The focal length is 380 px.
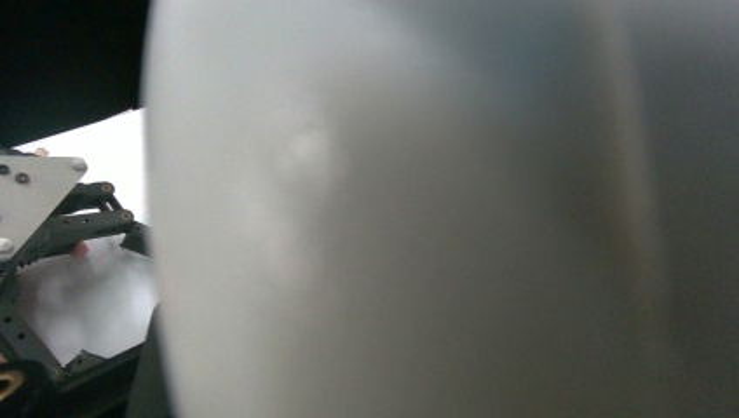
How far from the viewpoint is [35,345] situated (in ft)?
0.62

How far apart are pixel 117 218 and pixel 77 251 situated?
45mm

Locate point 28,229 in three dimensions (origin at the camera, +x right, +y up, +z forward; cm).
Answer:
(-14.8, -0.9, 16.3)

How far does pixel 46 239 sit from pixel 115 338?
77 millimetres

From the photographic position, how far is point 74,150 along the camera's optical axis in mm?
352

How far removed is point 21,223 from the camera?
6.39 inches

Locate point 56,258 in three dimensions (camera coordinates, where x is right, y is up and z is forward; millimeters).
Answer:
(-234, -38, 282)

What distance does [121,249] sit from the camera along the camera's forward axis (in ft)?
0.95

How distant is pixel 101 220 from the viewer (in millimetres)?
239

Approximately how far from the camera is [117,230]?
249 millimetres

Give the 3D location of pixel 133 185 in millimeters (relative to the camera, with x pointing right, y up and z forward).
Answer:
(-206, 20, 329)

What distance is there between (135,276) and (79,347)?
54 millimetres

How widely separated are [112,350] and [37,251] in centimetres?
7.7

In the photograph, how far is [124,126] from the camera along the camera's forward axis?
37.8 cm

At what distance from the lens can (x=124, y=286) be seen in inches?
10.61

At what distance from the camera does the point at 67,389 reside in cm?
18.8
